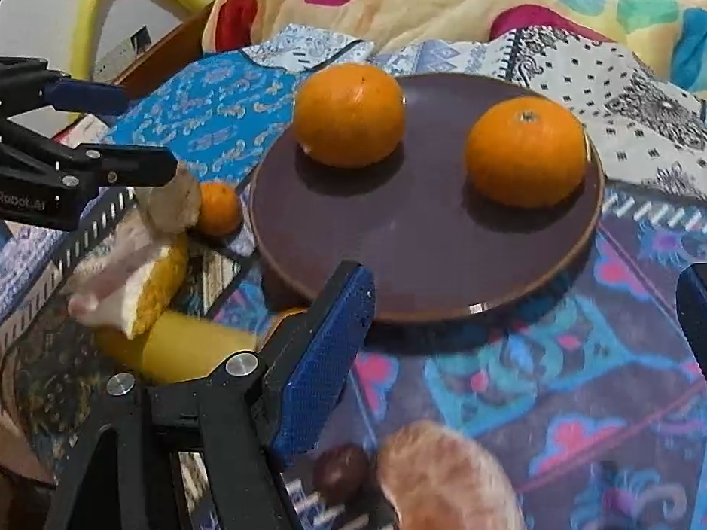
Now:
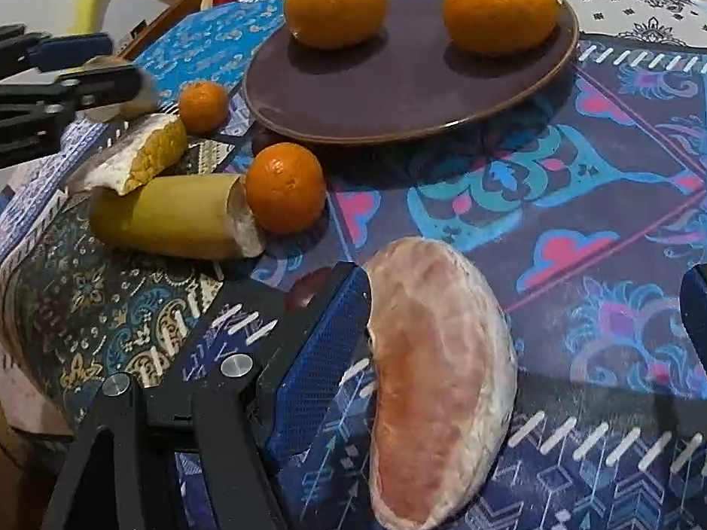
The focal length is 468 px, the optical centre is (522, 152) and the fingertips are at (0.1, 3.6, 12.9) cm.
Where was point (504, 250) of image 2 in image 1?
[519, 432]
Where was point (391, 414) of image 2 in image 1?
out of view
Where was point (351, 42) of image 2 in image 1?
[365, 163]
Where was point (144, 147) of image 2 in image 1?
[150, 281]
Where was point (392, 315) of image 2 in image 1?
[418, 500]
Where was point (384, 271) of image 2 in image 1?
[408, 456]
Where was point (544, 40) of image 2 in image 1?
[567, 197]
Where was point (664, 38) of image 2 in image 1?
[686, 189]
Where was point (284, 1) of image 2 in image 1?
[295, 102]
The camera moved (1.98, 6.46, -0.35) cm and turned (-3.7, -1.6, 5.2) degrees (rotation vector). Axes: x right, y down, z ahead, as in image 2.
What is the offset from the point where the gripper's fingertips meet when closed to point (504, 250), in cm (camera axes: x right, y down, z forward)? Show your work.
Same point in image 1: (519, 432)
Lens distortion: too large to triangulate
Estimated depth ~ 17.3 cm
Right of the camera = (x - centre x) * depth / focal length = (504 - 522) * 17.3 / 468 = -0.7 cm
Down from the camera = (y - centre y) * depth / focal length = (250 - 152) * 17.3 / 468 = 3.6 cm
Offset = (right, down, depth) - fingertips = (-0.7, 3.6, 17.3) - (0.1, 3.6, 12.9) = (-0.8, 0.0, 4.4) cm
Is that point where the fingertips would close? no
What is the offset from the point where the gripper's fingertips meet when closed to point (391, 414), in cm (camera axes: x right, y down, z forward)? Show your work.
Same point in image 1: out of view, so can't triangulate
Estimated depth ~ 11.5 cm
Right of the camera ~ -3.8 cm
Down from the camera ~ 7.5 cm
Offset = (right, down, depth) - fingertips = (-3.8, 7.5, 11.5) - (0.1, 3.6, 12.9) = (-3.9, 3.9, -1.4) cm
Is that point where the fingertips would close? no
